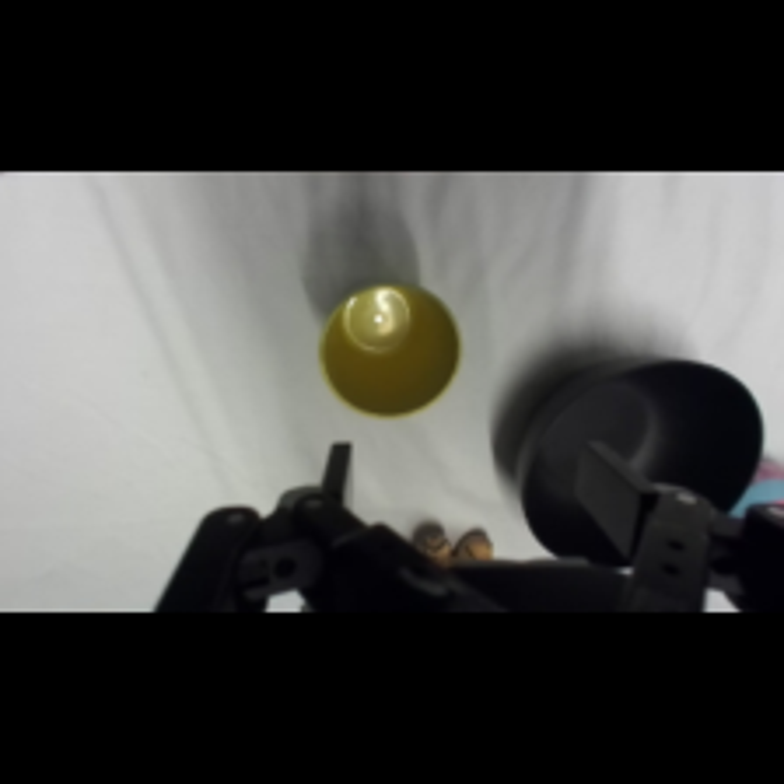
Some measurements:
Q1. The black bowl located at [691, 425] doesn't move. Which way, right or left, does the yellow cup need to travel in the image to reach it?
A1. right

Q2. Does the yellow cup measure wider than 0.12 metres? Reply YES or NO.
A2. NO

